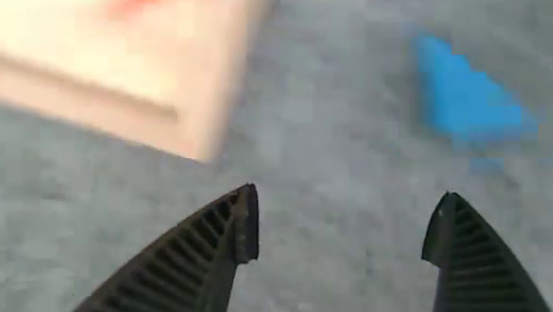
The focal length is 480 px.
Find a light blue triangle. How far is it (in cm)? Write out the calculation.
Location: (469, 108)
Endpoints: (438, 131), (484, 72)
Apparent span = sqrt((484 - 438)^2 + (131 - 72)^2) = 75 px
Physical span ≈ 2.3 cm
Depth = focal length * physical span / apparent span = 480 * 2.3 / 75 = 14.7 cm
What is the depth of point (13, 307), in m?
0.18
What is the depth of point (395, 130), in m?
0.17
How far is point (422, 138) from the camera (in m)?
0.17
